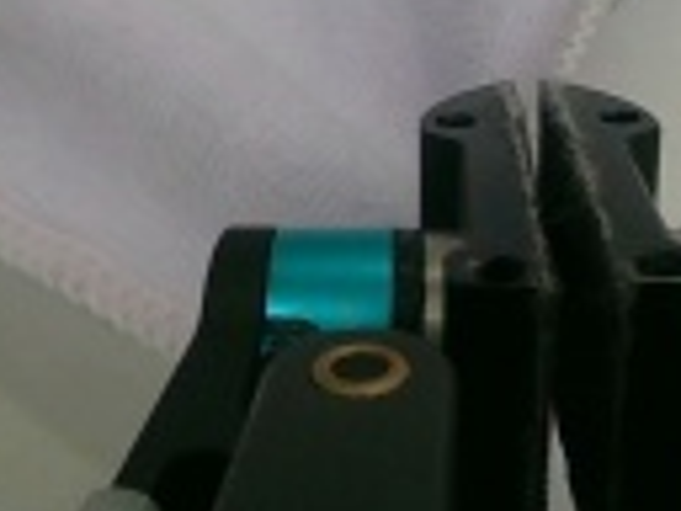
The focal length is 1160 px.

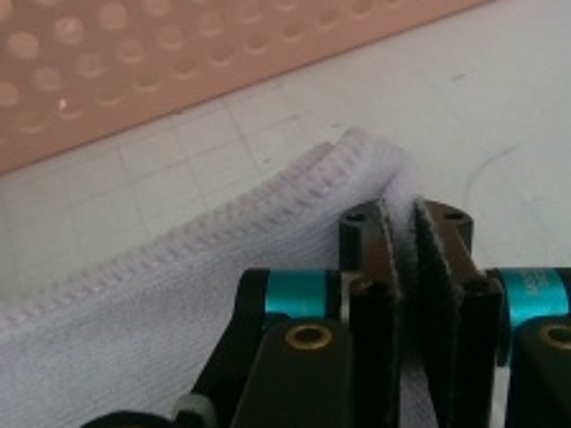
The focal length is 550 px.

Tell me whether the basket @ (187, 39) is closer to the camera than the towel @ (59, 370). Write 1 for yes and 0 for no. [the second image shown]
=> 0
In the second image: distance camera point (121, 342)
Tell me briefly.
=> Approximately 6.3 inches.
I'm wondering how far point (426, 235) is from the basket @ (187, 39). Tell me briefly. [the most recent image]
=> 5.4 inches
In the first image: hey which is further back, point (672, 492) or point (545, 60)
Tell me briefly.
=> Point (545, 60) is the farther one.
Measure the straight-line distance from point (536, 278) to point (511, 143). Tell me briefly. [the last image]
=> They're about 5.4 inches apart.
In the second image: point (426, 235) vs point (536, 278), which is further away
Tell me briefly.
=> Point (426, 235), I'd say.
